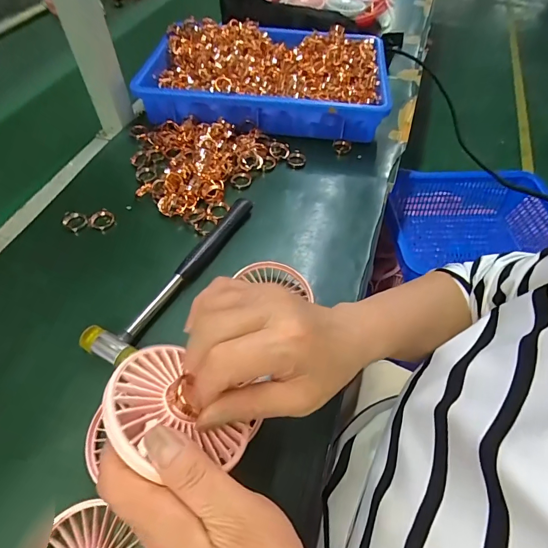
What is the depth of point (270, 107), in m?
0.559
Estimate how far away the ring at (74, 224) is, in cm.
45.0
